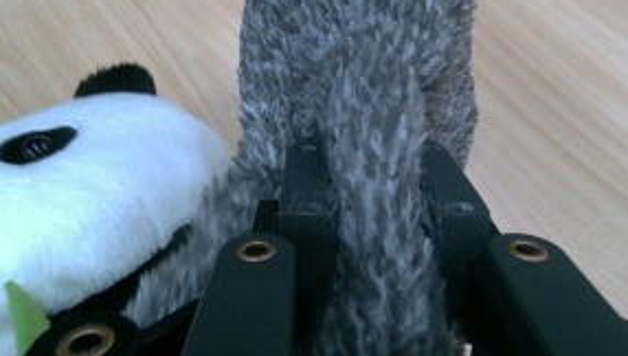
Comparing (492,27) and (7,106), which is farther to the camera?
(7,106)

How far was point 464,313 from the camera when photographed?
0.251ft

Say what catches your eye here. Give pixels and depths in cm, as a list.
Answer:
- panda [66, 203]: 15.2 cm

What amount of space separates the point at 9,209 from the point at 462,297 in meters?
0.14

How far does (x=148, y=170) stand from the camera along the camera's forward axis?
0.542ft

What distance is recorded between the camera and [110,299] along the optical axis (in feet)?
0.50

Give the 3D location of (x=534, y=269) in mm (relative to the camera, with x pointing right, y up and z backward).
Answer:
(31, -13, -68)

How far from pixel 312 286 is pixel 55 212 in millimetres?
109

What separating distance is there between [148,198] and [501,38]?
0.22 metres

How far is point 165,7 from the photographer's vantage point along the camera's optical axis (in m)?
0.31

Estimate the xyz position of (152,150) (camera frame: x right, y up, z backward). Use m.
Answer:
(-0.057, 0.010, -0.171)

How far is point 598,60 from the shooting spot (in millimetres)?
260

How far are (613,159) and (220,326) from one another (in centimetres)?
25.0

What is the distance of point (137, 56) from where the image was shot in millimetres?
297

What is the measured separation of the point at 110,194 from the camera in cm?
15.6

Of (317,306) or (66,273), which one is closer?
(317,306)

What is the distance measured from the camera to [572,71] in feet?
0.85

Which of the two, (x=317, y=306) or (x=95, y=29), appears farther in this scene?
(x=95, y=29)
